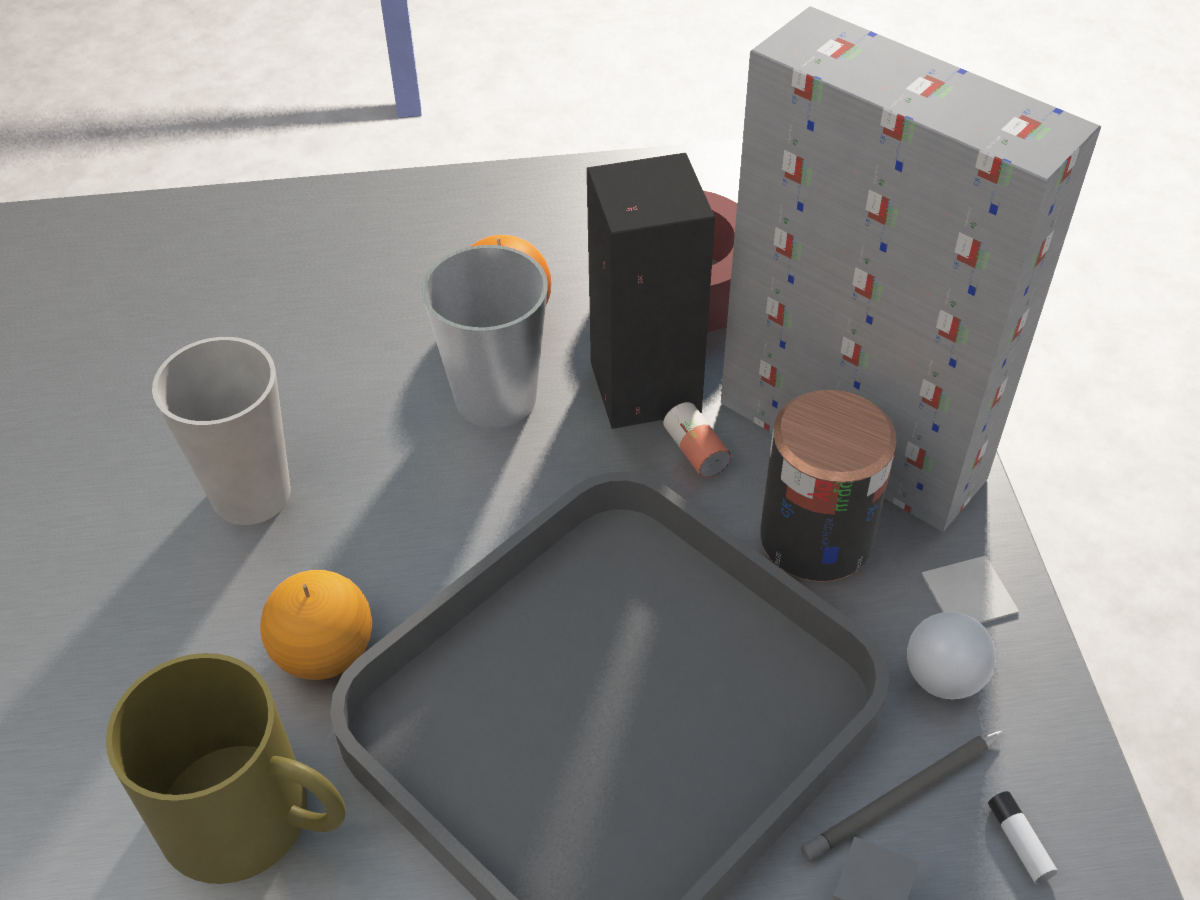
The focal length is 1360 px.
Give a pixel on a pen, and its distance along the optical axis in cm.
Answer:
(896, 796), 77.5 cm

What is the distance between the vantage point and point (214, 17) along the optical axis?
279.2 centimetres

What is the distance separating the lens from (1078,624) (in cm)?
181.2

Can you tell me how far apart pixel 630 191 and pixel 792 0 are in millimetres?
2129

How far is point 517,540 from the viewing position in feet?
2.840

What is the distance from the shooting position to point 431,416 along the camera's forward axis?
0.981 metres

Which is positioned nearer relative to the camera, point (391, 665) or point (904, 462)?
point (391, 665)

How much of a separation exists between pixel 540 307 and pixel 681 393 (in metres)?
0.126

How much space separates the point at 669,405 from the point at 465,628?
0.733 ft

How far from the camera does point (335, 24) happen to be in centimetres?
277.0

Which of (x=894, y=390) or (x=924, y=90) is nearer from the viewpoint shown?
(x=924, y=90)

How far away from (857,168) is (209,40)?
227.9cm

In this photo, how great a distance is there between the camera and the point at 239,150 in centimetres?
250.1

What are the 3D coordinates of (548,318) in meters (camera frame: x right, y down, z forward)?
(-0.040, -0.101, 1.046)

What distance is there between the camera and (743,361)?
93.8 centimetres

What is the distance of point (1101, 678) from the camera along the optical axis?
5.768ft

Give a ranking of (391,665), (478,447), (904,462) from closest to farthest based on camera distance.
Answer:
(391,665), (904,462), (478,447)

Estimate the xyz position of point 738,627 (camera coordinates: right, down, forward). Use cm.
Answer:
(8.7, 11.2, 85.8)
